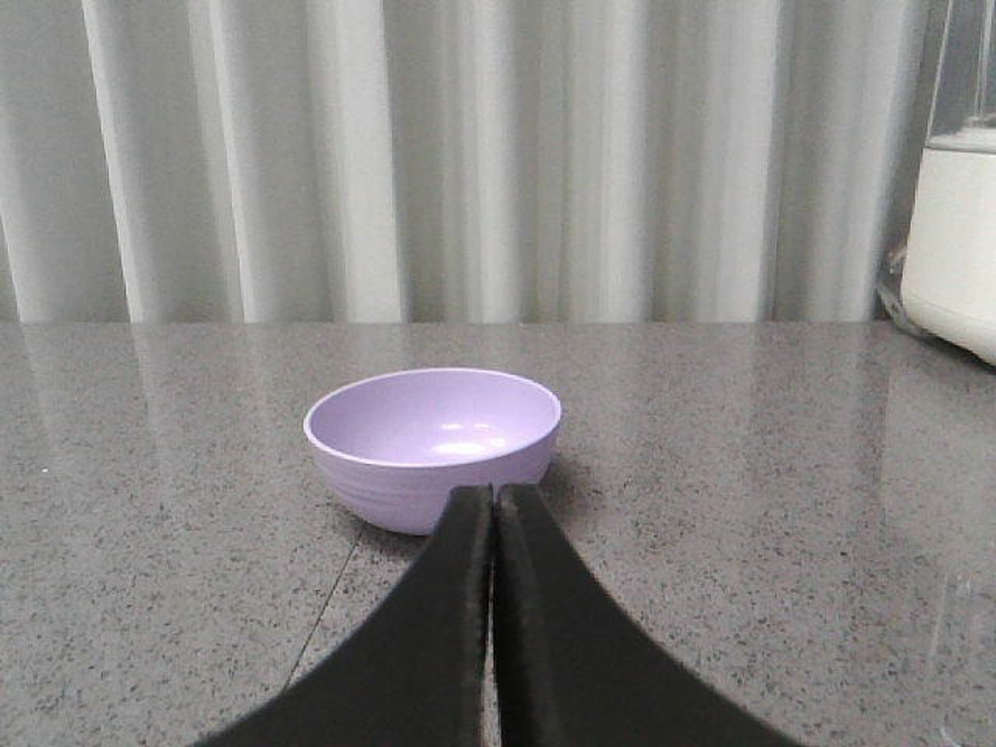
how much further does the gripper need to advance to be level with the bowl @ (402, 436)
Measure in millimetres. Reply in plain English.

The approach-axis offset between the TCP and the bowl @ (402, 436) is 302 millimetres.

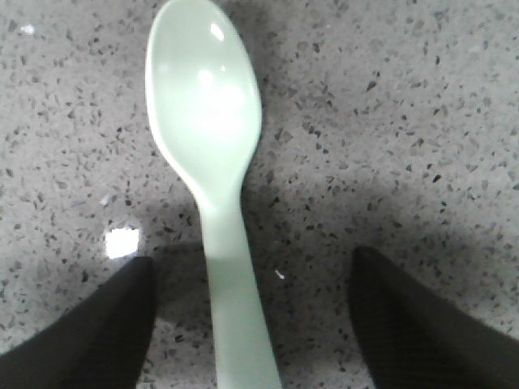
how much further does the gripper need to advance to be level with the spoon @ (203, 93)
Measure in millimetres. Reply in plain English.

The approach-axis offset between the TCP and the spoon @ (203, 93) is 18 millimetres.

